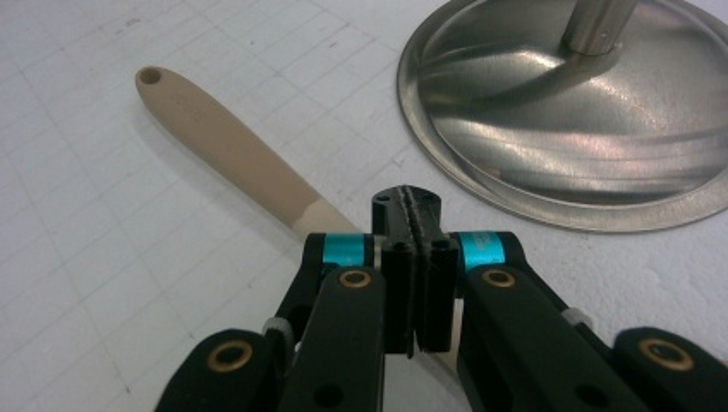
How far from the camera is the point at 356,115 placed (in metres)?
0.16

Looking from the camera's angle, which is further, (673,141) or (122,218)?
(122,218)

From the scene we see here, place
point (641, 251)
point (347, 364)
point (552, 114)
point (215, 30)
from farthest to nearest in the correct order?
1. point (215, 30)
2. point (552, 114)
3. point (641, 251)
4. point (347, 364)

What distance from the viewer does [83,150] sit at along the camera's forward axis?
0.17m

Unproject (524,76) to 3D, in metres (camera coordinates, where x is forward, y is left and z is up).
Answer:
(0.154, -0.067, 0.053)

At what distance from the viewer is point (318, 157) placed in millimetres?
154

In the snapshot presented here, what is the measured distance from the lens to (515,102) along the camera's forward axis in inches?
5.84

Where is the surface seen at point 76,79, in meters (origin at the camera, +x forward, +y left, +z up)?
(0.197, 0.153, 0.067)

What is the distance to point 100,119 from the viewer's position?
7.10 inches

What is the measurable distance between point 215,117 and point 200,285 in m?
0.07

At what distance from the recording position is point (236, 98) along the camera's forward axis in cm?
17.6

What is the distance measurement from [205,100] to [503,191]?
0.13 metres

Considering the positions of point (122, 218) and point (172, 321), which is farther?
point (122, 218)

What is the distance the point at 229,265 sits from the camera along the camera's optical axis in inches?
5.30

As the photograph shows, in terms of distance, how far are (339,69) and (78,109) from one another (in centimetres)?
13.3

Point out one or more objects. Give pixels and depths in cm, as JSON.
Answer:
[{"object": "beige wooden handle", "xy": [232, 155], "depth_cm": 14.5}]

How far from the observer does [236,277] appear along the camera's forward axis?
13.2 cm

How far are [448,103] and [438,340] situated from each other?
4.28 inches
